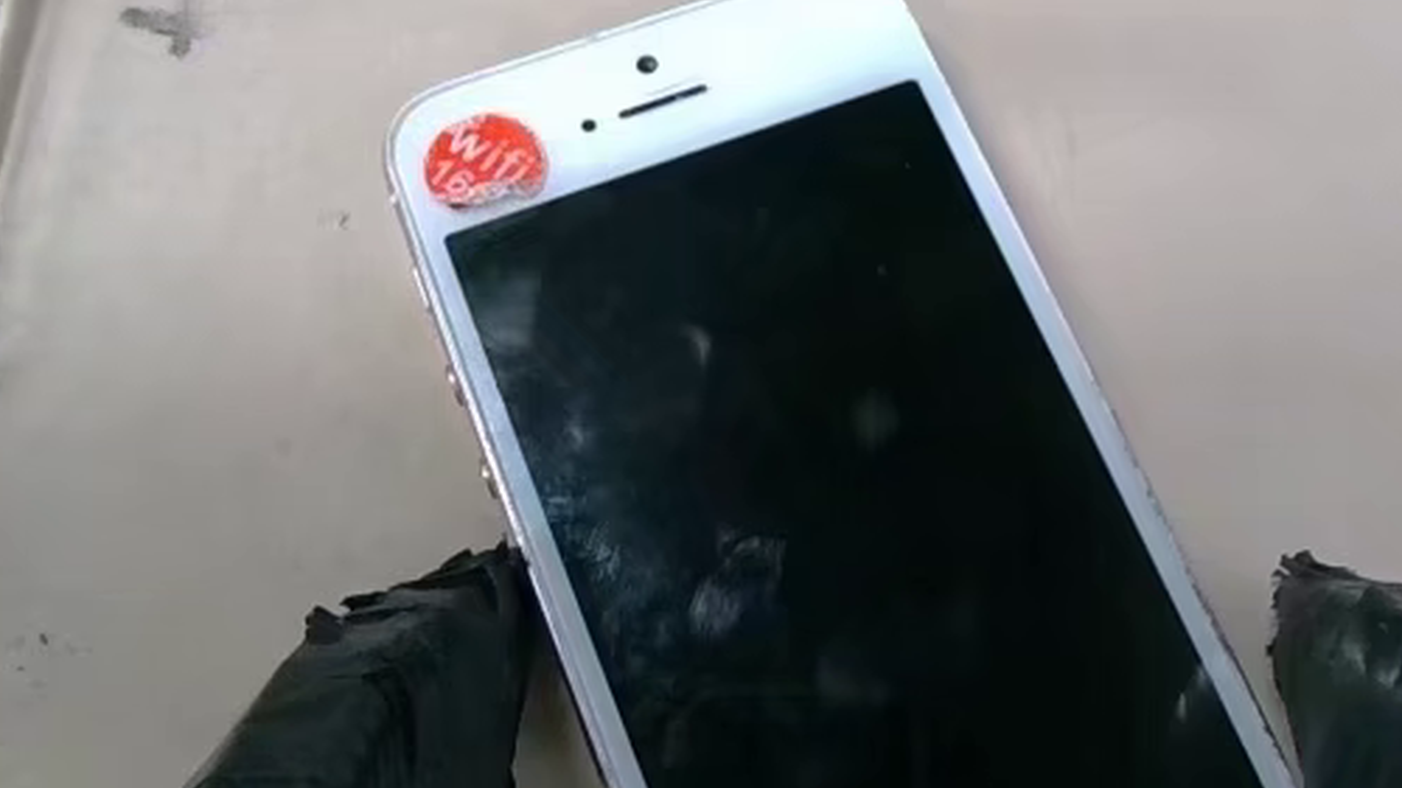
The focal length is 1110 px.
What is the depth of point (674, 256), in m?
0.11
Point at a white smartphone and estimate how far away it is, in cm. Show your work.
Pixel: (867, 607)
Endpoints: (584, 728), (1159, 513)
Apparent size = √((1159 − 584)² + (728 − 513)²) = 614 px
True size ≈ 5.6 cm
Depth = focal length × true size ÷ apparent size = 1110 × 5.6 ÷ 614 = 10.1 cm
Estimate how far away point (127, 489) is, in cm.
10.8
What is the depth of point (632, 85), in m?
0.11
